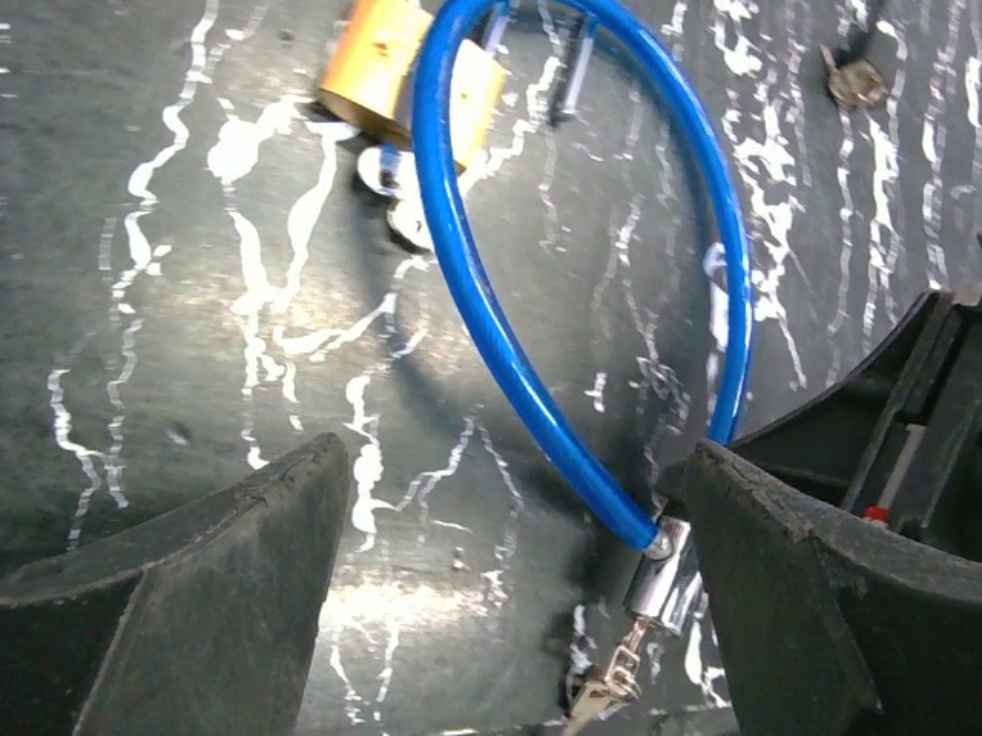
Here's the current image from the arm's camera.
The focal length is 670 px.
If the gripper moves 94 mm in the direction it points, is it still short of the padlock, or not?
yep
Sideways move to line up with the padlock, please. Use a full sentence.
The arm's lateral step to align the jaws with the padlock is 49 mm to the left.
